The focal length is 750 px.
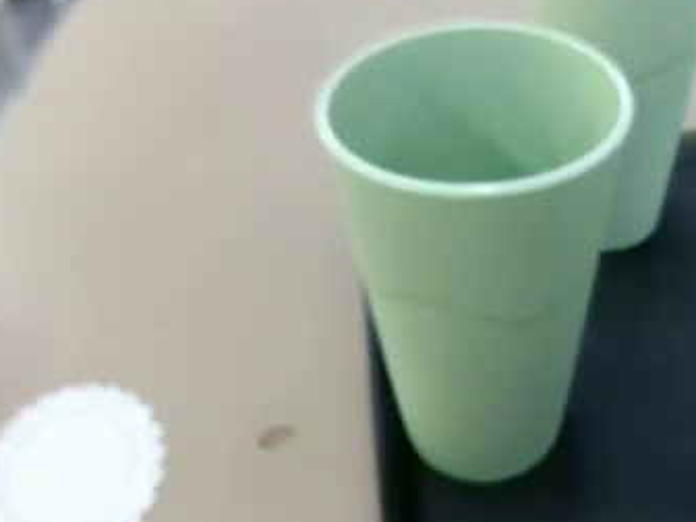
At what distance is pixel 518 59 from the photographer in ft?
0.751

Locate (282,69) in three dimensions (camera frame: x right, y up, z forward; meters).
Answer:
(-0.050, 0.141, 0.549)

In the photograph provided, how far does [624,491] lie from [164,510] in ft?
0.623

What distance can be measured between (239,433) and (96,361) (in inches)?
3.72

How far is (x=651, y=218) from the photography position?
0.362 m

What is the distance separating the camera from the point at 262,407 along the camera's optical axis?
1.096 feet

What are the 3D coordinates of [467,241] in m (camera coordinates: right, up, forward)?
(0.029, 0.005, 0.182)

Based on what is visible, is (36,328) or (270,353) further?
(36,328)

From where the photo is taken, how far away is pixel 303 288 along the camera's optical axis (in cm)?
38.4

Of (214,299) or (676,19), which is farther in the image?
(214,299)

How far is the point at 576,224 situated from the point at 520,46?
7.1 centimetres

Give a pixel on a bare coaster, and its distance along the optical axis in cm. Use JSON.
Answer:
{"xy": [69, 475], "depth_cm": 32.2}

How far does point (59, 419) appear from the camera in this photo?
34.7 cm

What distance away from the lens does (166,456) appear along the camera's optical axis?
12.71 inches

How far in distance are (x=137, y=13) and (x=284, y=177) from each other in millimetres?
333

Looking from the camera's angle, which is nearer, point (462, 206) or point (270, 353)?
point (462, 206)

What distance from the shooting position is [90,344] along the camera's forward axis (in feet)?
1.245

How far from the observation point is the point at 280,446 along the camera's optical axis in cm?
31.8
